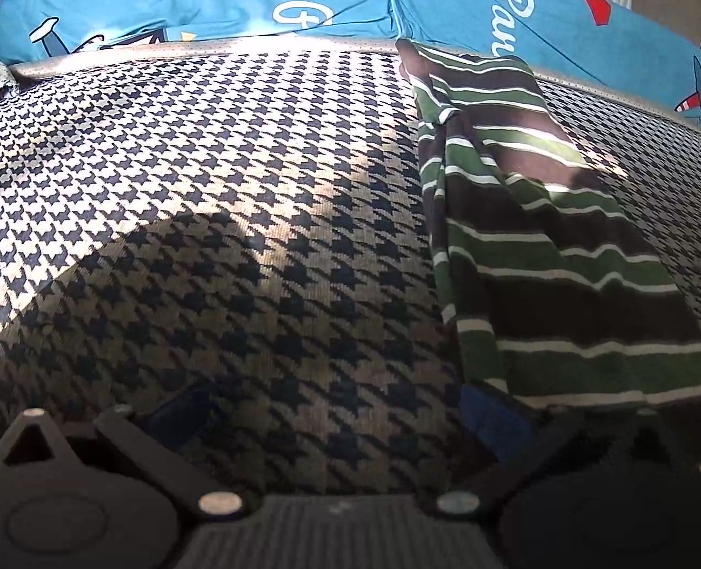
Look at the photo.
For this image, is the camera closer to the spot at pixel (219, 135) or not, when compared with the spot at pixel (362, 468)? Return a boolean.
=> False
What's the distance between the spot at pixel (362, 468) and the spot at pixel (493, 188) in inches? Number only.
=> 7.3
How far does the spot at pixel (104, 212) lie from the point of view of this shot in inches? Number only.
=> 8.8
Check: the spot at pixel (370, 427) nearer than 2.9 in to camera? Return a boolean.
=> False
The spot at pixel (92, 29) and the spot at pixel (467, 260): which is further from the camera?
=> spot at pixel (92, 29)
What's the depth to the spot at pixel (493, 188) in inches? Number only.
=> 9.6
